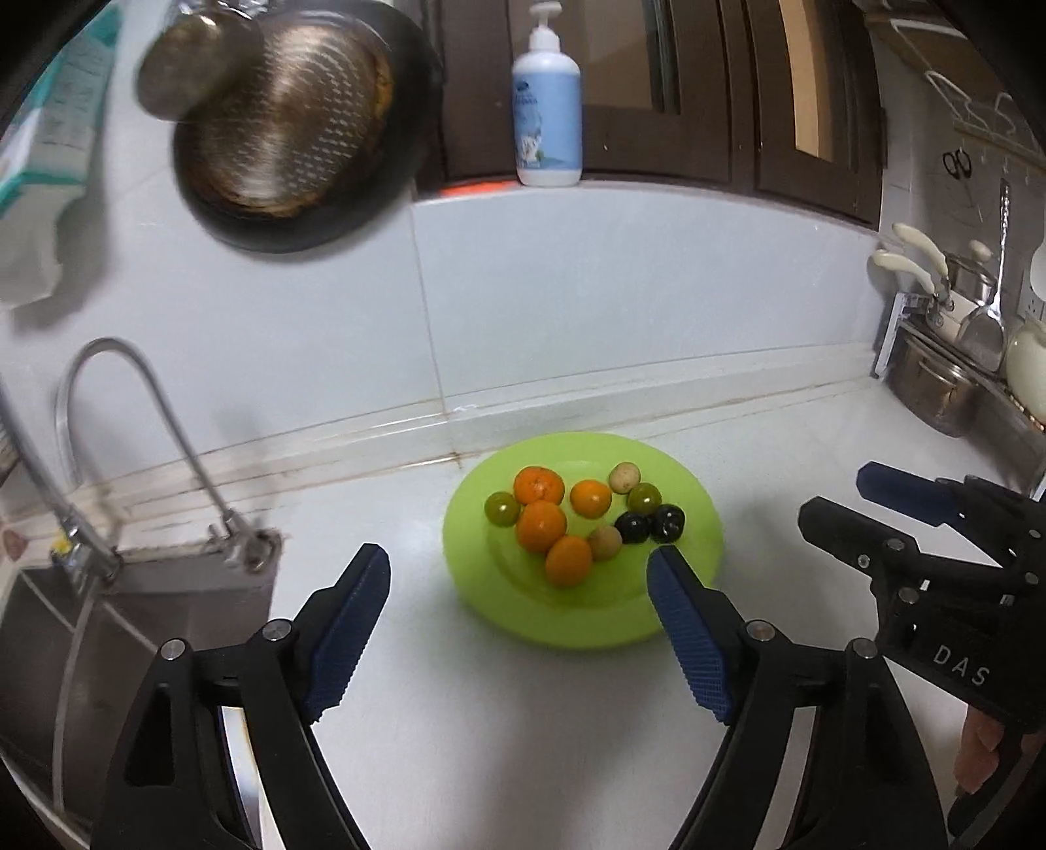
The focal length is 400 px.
In the robot's view, is the orange near 542,524 wider than 7cm? (Y/N) N
Express, in the camera's frame, the shift needed to bring the green fruit near 503,509 to the location of the green plate near 499,579: left/right, up/down, forward/back. Give it in centimeters. left by 0.2cm, then down by 4.6cm, then back by 3.7cm
In camera terms, the target is the green fruit near 503,509: what left/right, up/down and forward/back move should the small dark fruit near 633,526 make to get there? Give it in centimeters. left by 9.9cm, then up by 1.1cm, then forward by 2.3cm
